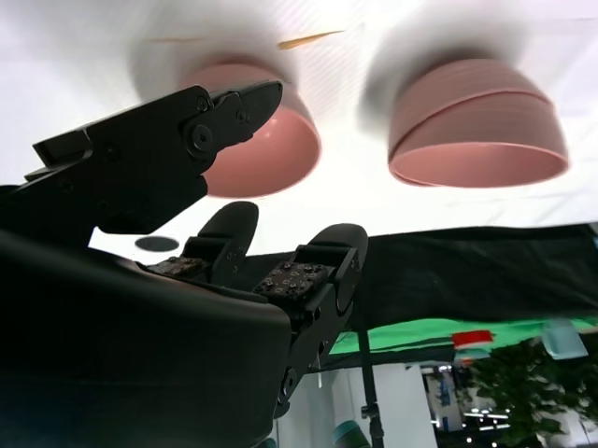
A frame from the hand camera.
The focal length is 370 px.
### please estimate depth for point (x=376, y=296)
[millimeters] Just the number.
919

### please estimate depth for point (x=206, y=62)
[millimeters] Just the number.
258

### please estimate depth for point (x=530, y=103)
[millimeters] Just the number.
246

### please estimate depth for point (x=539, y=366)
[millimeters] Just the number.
3580

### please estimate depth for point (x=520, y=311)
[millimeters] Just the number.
878

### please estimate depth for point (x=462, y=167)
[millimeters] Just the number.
343

